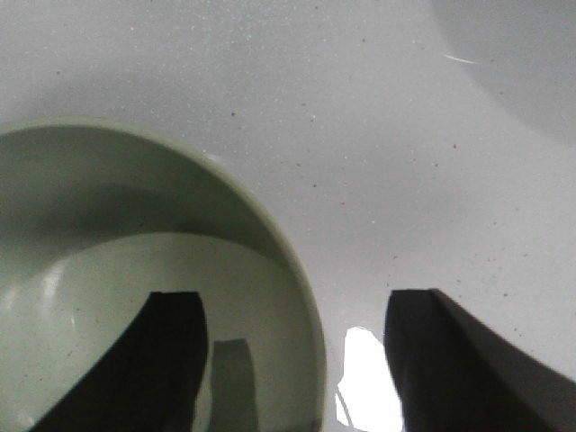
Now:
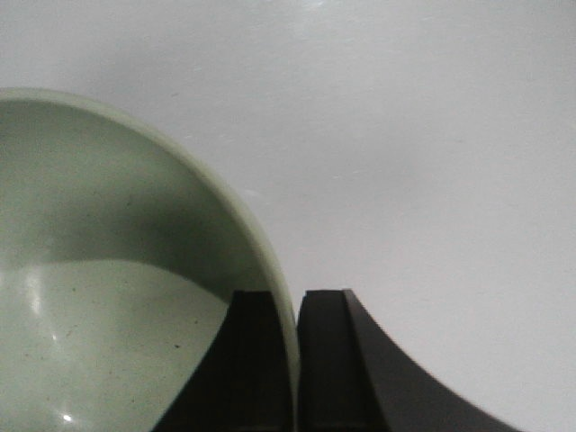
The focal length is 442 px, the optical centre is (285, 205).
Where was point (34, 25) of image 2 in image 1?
out of view
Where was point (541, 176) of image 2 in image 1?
[340, 134]
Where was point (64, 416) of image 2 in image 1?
out of view
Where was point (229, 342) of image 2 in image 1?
on the gripper
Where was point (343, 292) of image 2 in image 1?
on the gripper
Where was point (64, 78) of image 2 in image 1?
out of view
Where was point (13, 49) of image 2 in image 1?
out of view
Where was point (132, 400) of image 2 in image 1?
out of view
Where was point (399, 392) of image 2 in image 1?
on the gripper
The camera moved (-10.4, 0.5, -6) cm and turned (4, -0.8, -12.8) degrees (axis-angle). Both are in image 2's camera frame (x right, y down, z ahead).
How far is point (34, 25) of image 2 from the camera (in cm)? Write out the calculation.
Same point in image 1: out of view, so can't triangulate
Depth by eye ≈ 24.5 cm
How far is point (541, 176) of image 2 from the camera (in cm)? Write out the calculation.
Same point in image 1: (340, 134)
Lens distortion: small
Without the rotation = (340, 134) rotated by (-4, 0.8, 12.8) degrees = (357, 179)
Disparity in x = 357 - 541 = -184 px
Pixels from centre = 357 - 285 = 72 px
Depth = (focal length * move right - pixels from centre * move ahead) / disparity = (442 * (-10.4) - 72 * (-6)) / (-184) = (-4596.8 - (-432)) / (-184) = -4164.8 / (-184) = 22.6 cm
